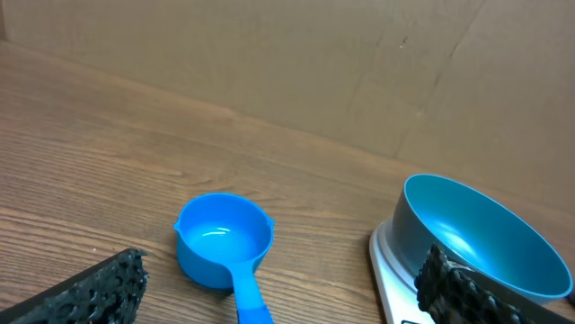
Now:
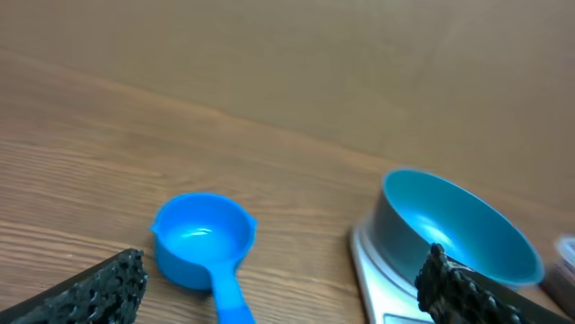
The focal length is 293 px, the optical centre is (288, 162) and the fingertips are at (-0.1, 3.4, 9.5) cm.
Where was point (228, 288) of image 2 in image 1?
[247, 288]
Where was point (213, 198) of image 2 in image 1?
[233, 199]
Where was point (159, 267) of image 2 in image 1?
[179, 265]
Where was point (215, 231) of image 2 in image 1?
[234, 231]
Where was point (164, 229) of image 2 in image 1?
[186, 228]
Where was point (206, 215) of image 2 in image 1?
[226, 215]
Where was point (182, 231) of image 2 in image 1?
[203, 230]
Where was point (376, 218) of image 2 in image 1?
[396, 223]
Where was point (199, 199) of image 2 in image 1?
[219, 199]
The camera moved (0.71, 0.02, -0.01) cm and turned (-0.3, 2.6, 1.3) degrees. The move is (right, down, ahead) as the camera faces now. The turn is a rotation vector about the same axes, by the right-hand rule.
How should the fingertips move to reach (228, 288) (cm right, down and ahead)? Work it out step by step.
In image 1: (247, 288)
Lens distortion: small
Corrected for the turn = (247, 288) rotated by (0.3, -2.6, -1.3) degrees = (236, 288)
Parallax in x = 236 - 228 = 8 px, too small to triangulate
Estimated depth ≈ 21.8 cm
Right of the camera = (x - centre x) * depth / focal length = (228 - 288) * 21.8 / 293 = -4.5 cm
Down from the camera = (y - centre y) * depth / focal length = (288 - 162) * 21.8 / 293 = 9.4 cm
From the fingertips = (right, down, depth) - fingertips = (-4.5, 9.4, 21.8) - (-0.1, 3.4, 9.5) = (-4.4, 6.0, 12.3) cm
Between the fingers? no
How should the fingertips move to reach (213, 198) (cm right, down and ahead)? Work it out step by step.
In image 1: (233, 199)
Lens distortion: small
Corrected for the turn = (233, 199) rotated by (0.3, -2.6, -1.3) degrees = (220, 199)
Parallax in x = 220 - 213 = 7 px, too small to triangulate
Estimated depth ≈ 29.8 cm
Right of the camera = (x - centre x) * depth / focal length = (213 - 288) * 29.8 / 293 = -7.6 cm
Down from the camera = (y - centre y) * depth / focal length = (198 - 162) * 29.8 / 293 = 3.7 cm
From the fingertips = (right, down, depth) - fingertips = (-7.6, 3.7, 29.8) - (-0.1, 3.4, 9.5) = (-7.5, 0.3, 20.3) cm
Between the fingers? no
